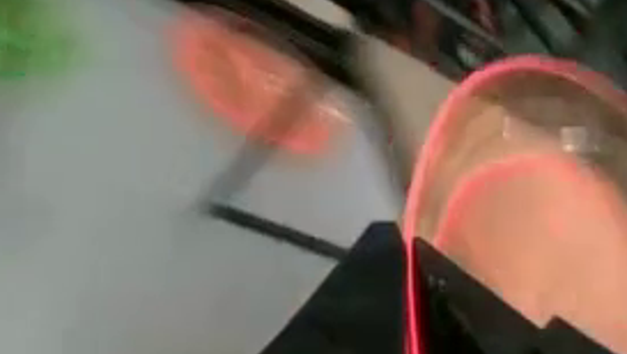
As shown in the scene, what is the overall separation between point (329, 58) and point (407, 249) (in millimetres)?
603

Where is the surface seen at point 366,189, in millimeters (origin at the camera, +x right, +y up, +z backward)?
(41, -9, -578)

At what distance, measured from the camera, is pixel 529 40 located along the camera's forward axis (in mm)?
3571

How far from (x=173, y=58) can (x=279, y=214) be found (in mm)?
142

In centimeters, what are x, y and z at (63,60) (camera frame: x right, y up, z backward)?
(-15.3, 7.1, -45.1)

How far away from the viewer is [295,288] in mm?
447

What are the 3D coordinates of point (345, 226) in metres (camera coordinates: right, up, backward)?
(0.023, -0.034, -0.524)

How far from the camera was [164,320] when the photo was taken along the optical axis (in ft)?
1.203

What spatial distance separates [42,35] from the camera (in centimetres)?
45.3

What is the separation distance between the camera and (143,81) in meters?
0.489

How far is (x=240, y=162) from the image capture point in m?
0.497

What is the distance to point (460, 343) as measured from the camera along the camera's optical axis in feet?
0.251

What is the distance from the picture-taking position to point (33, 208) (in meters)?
0.363

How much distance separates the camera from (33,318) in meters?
0.323

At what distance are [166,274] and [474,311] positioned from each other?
327mm

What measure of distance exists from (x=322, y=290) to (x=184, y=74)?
1.508 ft
